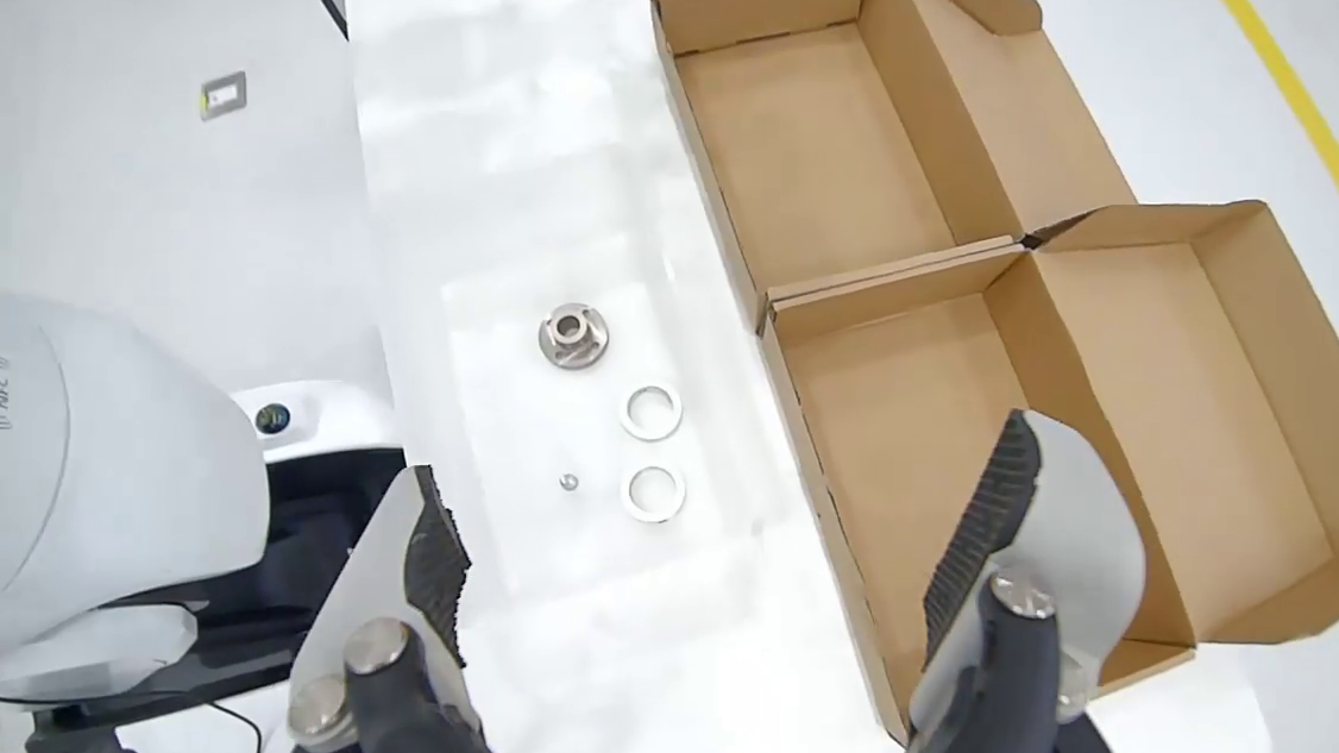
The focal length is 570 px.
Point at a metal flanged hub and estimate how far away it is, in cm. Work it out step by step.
Position in the image: (571, 336)
Edge pixels: (549, 361), (599, 312)
Apparent span = sqrt((599 - 549)^2 + (361 - 312)^2) = 70 px
Real span: about 5.6 cm
Depth = focal length * real span / apparent span = 570 * 5.6 / 70 = 45.6 cm
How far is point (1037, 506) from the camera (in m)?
0.089
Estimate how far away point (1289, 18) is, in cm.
143.5
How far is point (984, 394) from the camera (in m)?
0.480
